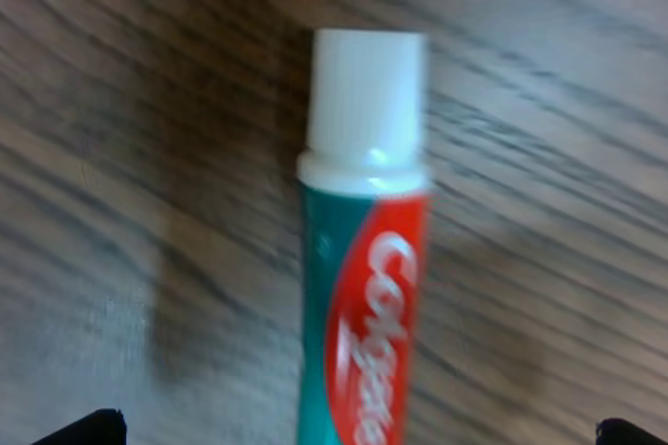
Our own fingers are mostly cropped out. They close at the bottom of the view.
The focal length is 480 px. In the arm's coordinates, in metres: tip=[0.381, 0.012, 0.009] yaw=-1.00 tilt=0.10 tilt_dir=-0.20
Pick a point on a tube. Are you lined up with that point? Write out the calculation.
Tube: at (364, 295)
Spot straight below the gripper: (358, 434)
Gap right in the image: about 0.000 m
Gap up in the image: about 0.032 m
Image right, in the arm's axes = (cos(yaw), sin(yaw)) = (cos(-1.00), sin(-1.00)) = (0.540, -0.841)
Image up, in the arm's axes = (-sin(yaw), cos(yaw)) = (0.841, 0.540)
Move = gap right * image right + gap up * image up = 0.000 * (0.540, -0.841) + 0.032 * (0.841, 0.540) = (0.027, 0.017) m
Goal = tip + move = (0.381, 0.012) + (0.027, 0.017) = (0.408, 0.029) m
Length of the move = sqrt(0.027^2 + 0.017^2) = 0.032 m
Lined up (within 0.02 m)? 0.032 >= 0.02, so no
